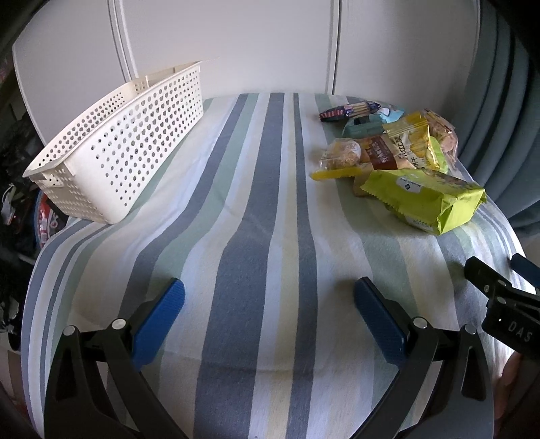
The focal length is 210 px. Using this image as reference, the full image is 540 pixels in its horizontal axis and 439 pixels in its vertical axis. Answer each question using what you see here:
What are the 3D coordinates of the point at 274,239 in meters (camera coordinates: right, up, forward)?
(0.004, -0.012, 0.139)

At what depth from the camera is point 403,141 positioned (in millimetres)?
187

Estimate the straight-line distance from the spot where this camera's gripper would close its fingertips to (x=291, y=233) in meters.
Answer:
0.036

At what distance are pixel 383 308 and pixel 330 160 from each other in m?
0.177

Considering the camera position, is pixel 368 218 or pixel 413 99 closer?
pixel 368 218

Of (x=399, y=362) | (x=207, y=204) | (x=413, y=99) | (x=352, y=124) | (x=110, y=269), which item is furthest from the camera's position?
(x=413, y=99)

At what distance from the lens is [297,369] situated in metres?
0.083

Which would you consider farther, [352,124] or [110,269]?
[352,124]

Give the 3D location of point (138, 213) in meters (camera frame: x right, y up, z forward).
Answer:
(-0.139, 0.009, 0.194)

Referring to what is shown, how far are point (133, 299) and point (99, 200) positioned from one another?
0.111 m

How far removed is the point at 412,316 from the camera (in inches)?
3.65

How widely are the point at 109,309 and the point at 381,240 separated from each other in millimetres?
194

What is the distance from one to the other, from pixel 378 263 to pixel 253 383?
0.335 feet

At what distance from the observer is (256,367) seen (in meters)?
0.084

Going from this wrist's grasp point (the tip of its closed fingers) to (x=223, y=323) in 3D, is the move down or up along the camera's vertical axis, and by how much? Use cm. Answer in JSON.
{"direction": "down", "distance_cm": 1.9}

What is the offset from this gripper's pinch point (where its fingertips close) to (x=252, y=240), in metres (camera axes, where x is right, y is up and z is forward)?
(-0.010, 0.022, 0.010)

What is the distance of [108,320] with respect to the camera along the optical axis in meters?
0.095

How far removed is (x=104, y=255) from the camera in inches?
5.08

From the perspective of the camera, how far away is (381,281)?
0.360 ft

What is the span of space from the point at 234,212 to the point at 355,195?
12.4cm

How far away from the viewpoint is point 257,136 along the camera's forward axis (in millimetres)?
276

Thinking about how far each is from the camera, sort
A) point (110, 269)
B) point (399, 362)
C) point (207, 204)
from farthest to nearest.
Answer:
point (207, 204)
point (110, 269)
point (399, 362)

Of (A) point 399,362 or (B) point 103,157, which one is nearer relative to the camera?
(A) point 399,362

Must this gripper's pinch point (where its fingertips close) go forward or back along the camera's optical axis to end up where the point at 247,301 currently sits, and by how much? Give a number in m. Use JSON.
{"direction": "back", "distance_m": 0.024}

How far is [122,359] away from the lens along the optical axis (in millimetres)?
44

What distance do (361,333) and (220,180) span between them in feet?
0.640

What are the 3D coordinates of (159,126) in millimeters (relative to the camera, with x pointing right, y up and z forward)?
(-134, 117, 213)
